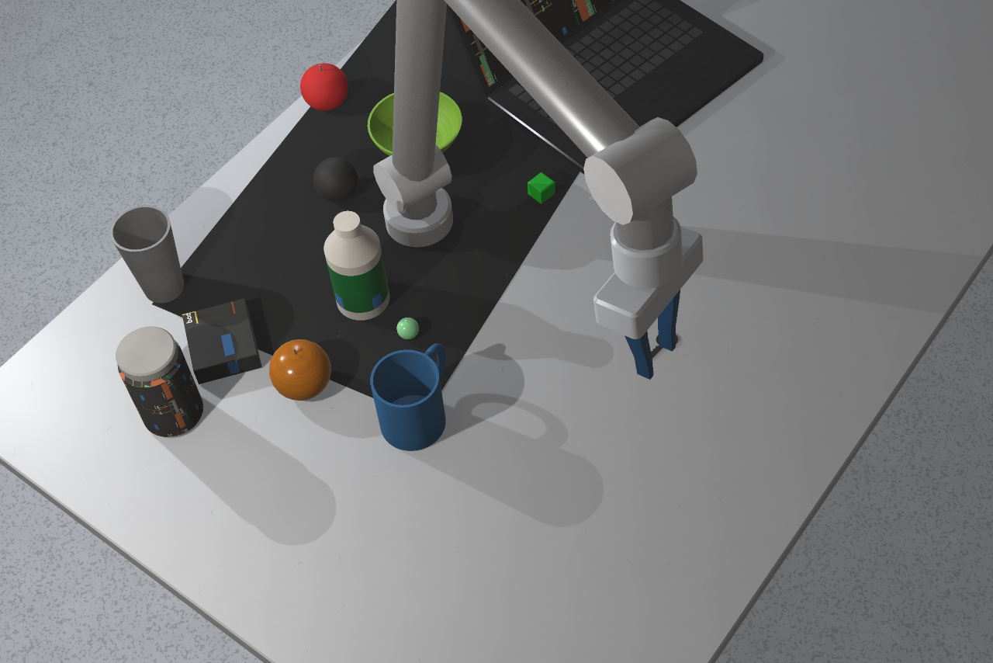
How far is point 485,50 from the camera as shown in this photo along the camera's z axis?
5.918 feet

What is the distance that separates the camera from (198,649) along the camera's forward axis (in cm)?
206.6

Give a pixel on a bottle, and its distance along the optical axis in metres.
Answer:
(356, 268), 1.553 metres

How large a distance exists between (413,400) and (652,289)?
431 millimetres

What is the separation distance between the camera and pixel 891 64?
72.42 inches

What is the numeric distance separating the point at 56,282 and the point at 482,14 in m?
1.52

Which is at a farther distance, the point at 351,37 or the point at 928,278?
the point at 351,37

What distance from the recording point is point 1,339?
2.42 meters

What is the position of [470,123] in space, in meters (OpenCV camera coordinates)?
(-0.034, -0.275, 1.812)

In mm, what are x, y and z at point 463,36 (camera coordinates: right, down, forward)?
(-43, -383, 1780)

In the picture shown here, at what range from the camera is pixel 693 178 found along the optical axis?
3.765ft

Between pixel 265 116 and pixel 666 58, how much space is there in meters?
1.10

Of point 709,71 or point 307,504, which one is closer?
point 307,504

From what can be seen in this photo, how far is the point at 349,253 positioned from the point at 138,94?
139.6 centimetres

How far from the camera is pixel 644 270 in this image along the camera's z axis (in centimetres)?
119.6

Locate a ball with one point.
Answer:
(407, 328)

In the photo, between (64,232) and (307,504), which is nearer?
(307,504)

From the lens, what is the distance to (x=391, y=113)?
1804mm

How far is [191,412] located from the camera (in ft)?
5.03
